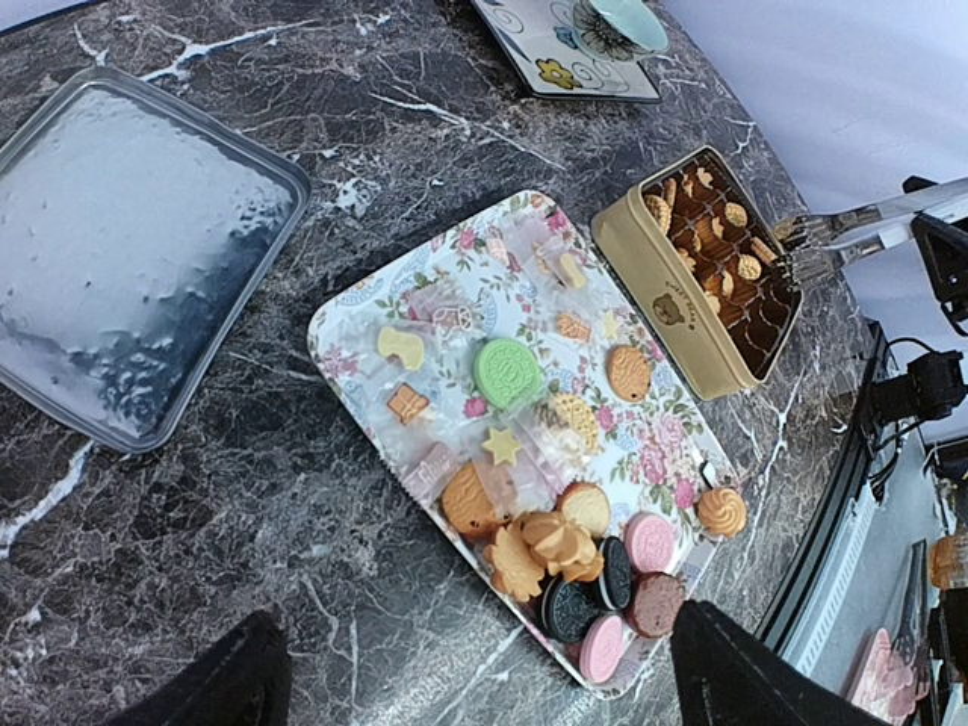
Query: In centimetres, how far is the green cookie from the fingertips along x, y and z, given camera axes x forward, y left, z up? Positive values mean it lies in that axis's positive direction from the fingertips.
Result: (21.3, -1.8, 5.3)
